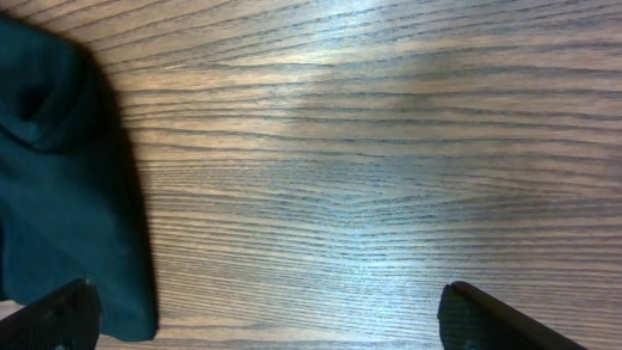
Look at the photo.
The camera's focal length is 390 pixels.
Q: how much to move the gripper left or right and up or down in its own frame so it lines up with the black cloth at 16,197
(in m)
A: Left: 0.158 m; down: 0.049 m.
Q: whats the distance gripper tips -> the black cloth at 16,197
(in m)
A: 0.213 m.
